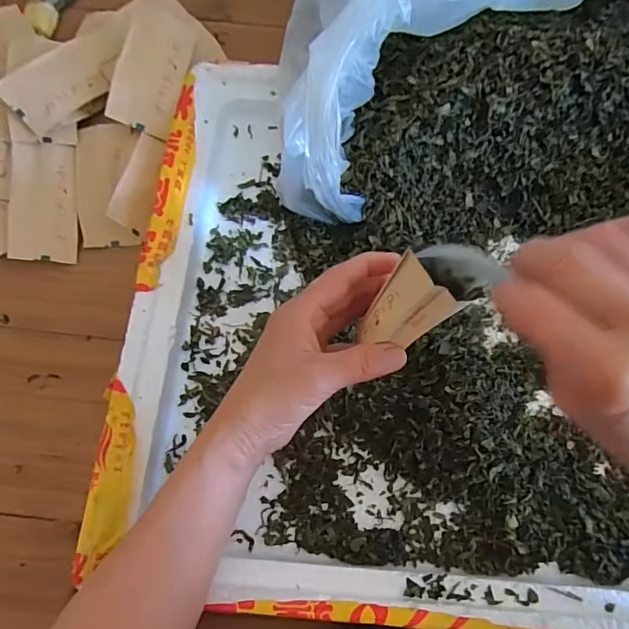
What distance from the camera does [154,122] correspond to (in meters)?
0.448

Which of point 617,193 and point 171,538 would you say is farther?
point 617,193

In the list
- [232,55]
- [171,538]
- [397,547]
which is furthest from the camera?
[232,55]

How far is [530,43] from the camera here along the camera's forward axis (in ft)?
1.228

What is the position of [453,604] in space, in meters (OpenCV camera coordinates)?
(0.091, 0.189, 0.270)

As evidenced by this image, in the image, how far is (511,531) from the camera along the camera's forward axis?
0.979 ft

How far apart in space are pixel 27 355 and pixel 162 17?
1.042ft

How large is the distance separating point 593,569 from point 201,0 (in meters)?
0.674

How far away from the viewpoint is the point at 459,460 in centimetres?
30.6

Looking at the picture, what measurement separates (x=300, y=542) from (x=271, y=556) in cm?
2.2

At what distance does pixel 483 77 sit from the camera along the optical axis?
38.0 centimetres

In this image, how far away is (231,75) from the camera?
46.6cm

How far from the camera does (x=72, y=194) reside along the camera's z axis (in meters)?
0.453

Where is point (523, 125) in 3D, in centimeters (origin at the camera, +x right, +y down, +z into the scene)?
(16.8, -14.7, 38.5)

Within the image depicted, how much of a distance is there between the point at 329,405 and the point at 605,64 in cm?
32.8

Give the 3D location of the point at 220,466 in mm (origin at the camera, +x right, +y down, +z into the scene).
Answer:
(-54, 90, 262)

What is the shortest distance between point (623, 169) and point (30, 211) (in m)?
0.503

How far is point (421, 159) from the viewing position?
1.286 feet

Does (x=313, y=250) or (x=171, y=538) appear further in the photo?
(x=313, y=250)

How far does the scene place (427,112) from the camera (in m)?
0.376

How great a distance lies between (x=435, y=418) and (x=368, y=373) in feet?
0.275

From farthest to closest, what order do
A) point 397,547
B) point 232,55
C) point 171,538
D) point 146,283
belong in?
point 232,55 → point 146,283 → point 397,547 → point 171,538

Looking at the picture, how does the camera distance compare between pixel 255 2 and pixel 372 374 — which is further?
pixel 255 2
